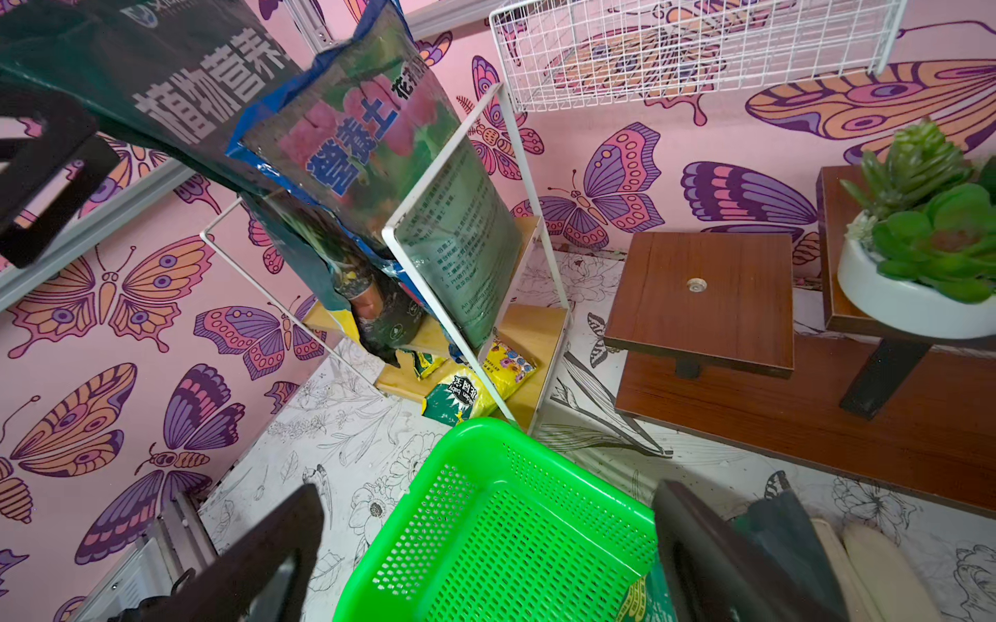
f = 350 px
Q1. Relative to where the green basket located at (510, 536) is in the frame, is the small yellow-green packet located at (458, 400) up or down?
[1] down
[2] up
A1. [2] up

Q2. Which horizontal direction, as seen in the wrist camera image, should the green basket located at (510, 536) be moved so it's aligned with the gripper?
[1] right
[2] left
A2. [2] left

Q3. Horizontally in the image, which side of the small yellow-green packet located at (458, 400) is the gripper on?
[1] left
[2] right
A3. [2] right

